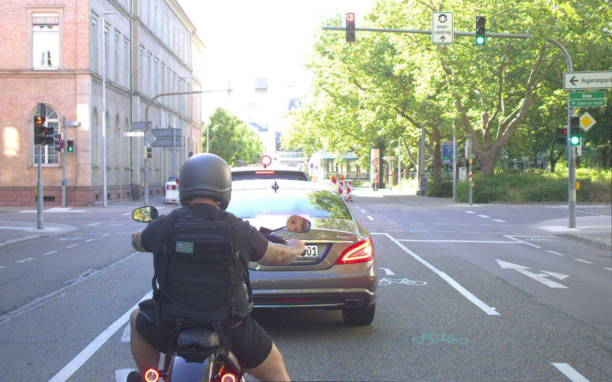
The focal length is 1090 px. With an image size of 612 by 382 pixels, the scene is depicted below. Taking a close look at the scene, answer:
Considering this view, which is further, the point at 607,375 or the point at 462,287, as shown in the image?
the point at 462,287

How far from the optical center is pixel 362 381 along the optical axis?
805 centimetres

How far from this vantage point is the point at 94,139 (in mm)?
48297

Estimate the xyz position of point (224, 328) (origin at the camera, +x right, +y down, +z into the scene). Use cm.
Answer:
(-35, 63, 488)

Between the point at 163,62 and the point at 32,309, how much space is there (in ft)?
184

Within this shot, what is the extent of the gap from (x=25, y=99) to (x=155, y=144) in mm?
16093

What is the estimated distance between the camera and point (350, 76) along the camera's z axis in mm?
76411

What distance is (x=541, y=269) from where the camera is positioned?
1781 cm

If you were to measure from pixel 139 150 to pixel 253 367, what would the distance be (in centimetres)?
5556

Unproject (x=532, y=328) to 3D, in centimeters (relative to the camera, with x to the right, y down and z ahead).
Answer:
(226, 139, 1078)

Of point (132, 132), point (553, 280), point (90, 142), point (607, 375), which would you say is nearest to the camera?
point (607, 375)

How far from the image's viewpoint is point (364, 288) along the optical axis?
9716mm

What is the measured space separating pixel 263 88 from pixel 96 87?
26.5 ft

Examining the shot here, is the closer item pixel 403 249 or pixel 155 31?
pixel 403 249

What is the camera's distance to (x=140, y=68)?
6028 centimetres

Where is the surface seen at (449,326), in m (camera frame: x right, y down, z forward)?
(1.45, 1.38, 10.84)

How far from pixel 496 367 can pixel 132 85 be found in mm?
50570

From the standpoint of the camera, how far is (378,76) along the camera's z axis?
7677 cm

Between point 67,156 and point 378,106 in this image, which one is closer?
point 67,156

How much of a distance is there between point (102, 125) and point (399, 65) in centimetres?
2557

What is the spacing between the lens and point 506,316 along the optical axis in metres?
11.6

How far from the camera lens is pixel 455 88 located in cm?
5736

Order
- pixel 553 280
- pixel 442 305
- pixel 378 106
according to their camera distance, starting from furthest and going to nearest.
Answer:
pixel 378 106, pixel 553 280, pixel 442 305
